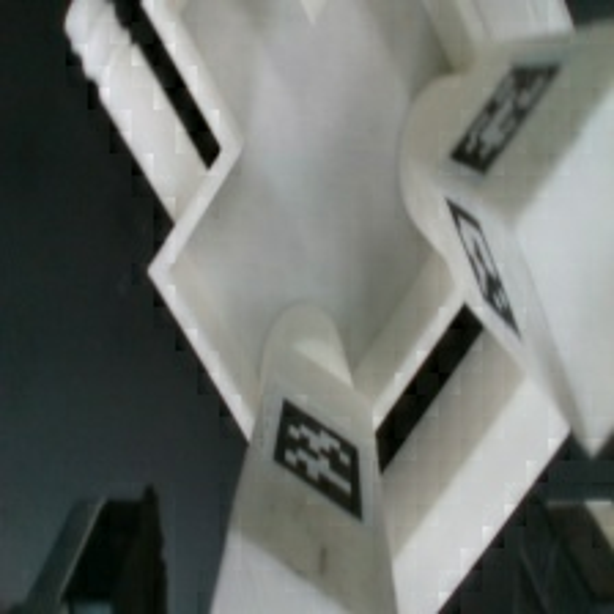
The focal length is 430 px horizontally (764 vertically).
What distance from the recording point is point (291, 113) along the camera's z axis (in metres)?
0.150

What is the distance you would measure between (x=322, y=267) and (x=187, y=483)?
0.072 m

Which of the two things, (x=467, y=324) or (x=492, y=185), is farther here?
(x=467, y=324)

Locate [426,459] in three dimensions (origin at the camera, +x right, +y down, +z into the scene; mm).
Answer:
(43, 33, 162)

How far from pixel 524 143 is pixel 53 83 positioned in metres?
0.143

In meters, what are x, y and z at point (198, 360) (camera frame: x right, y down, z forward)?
(-0.042, 0.012, 0.163)

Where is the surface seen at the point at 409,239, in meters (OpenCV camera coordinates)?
(0.036, -0.013, 0.160)

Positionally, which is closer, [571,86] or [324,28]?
[571,86]

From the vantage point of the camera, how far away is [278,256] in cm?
15.7

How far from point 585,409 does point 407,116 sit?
91 mm

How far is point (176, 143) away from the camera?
5.34 inches

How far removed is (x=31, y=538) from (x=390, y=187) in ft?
0.515

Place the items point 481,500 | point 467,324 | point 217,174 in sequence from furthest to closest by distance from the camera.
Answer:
point 467,324 → point 481,500 → point 217,174

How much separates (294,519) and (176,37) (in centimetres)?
8.5

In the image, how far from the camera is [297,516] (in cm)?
7.9

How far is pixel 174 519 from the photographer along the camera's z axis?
172 millimetres

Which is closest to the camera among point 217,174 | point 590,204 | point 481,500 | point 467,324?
point 590,204

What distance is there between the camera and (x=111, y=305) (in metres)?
0.157

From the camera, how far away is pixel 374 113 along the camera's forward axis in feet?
0.500

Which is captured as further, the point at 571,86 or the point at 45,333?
the point at 45,333

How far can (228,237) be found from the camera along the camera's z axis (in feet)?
0.507

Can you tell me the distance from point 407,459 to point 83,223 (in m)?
0.128

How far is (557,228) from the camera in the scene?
7.2 centimetres
